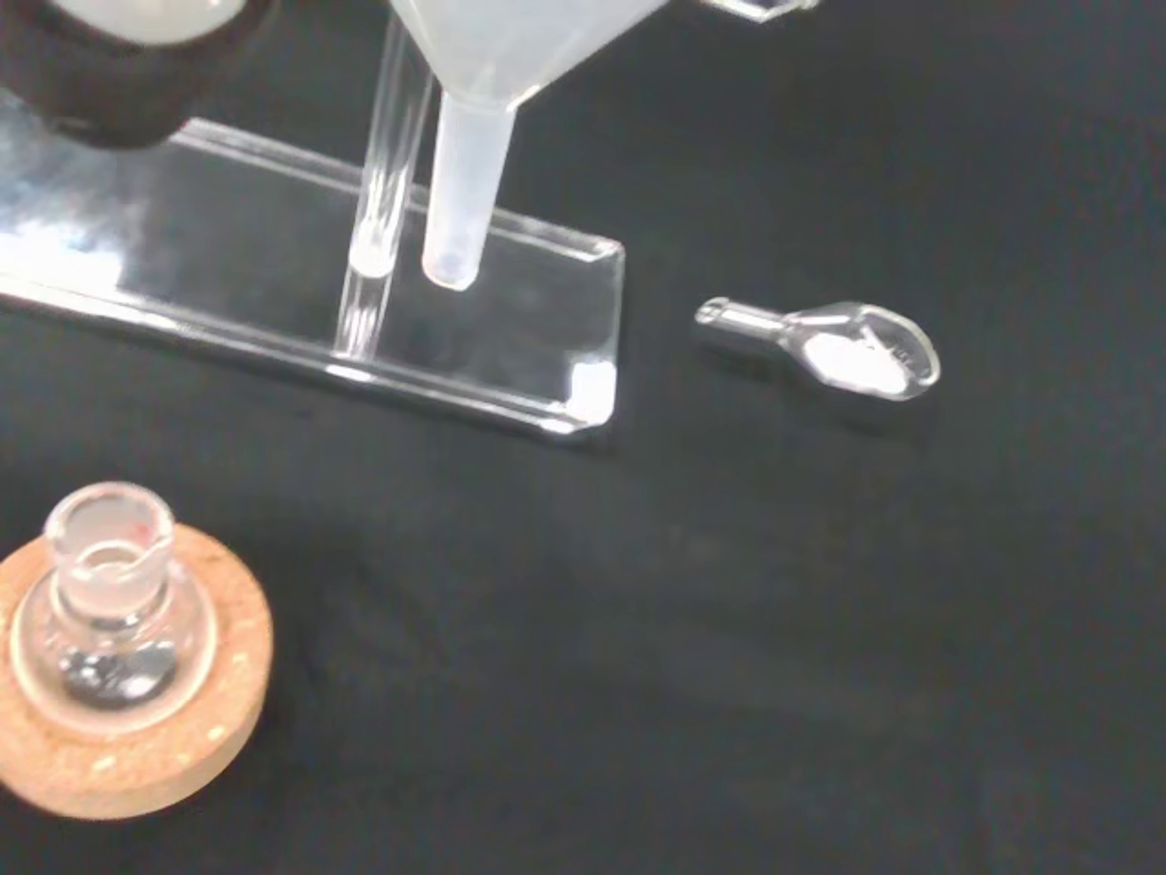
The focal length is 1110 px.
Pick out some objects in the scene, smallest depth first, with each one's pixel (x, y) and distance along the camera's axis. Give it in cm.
clear glass flask: [119, 635], 27.6 cm
clear acrylic stand: [217, 237], 41.5 cm

